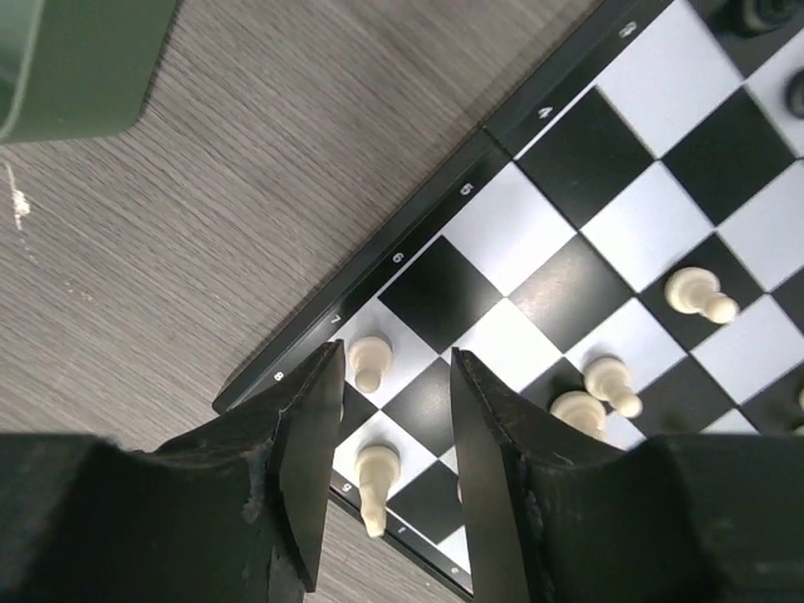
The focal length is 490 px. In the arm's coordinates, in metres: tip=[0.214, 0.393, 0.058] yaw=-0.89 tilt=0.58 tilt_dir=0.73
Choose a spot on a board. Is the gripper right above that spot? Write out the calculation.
Board: pixel (643, 157)
Where the gripper would land: (398, 330)
Error right in the picture ≈ 0.077 m
Error up in the picture ≈ 0.060 m
Picture right, in the arm's axes = (cos(yaw), sin(yaw)) = (cos(-0.89), sin(-0.89)) = (0.629, -0.777)
Picture up, in the arm's axes = (-sin(yaw), cos(yaw)) = (0.777, 0.629)
Move = error right × picture right + error up × picture up = 0.077 × (0.629, -0.777) + 0.060 × (0.777, 0.629) = (0.095, -0.022) m
Goal = tip + move = (0.214, 0.393) + (0.095, -0.022) = (0.309, 0.371) m
Length of the move = √(0.095² + (-0.022)²) = 0.098 m
Lined up (within 0.02 m)? 0.098 ≥ 0.02, so no
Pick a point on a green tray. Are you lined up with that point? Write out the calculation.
Green tray: pixel (79, 59)
Where the gripper would land: (398, 330)
Error right in the picture ≈ -0.078 m
Error up in the picture ≈ 0.083 m
Picture right, in the arm's axes = (cos(yaw), sin(yaw)) = (cos(-0.89), sin(-0.89)) = (0.629, -0.777)
Picture up, in the arm's axes = (-sin(yaw), cos(yaw)) = (0.777, 0.629)
Move = error right × picture right + error up × picture up = -0.078 × (0.629, -0.777) + 0.083 × (0.777, 0.629) = (0.015, 0.113) m
Goal = tip + move = (0.214, 0.393) + (0.015, 0.113) = (0.229, 0.506) m
Length of the move = √(0.015² + 0.113²) = 0.114 m
Lined up (within 0.02 m)? 0.114 ≥ 0.02, so no
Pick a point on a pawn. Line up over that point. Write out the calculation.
Pawn: pixel (694, 288)
Where the gripper would land: (398, 330)
Error right in the picture ≈ 0.096 m
Error up in the picture ≈ 0.019 m
Picture right, in the arm's axes = (cos(yaw), sin(yaw)) = (cos(-0.89), sin(-0.89)) = (0.629, -0.777)
Picture up, in the arm's axes = (-sin(yaw), cos(yaw)) = (0.777, 0.629)
Move = error right × picture right + error up × picture up = 0.096 × (0.629, -0.777) + 0.019 × (0.777, 0.629) = (0.075, -0.063) m
Goal = tip + move = (0.214, 0.393) + (0.075, -0.063) = (0.289, 0.330) m
Length of the move = √(0.075² + (-0.063)²) = 0.098 m
Already lined up (within 0.02 m)? 0.098 ≥ 0.02, so no
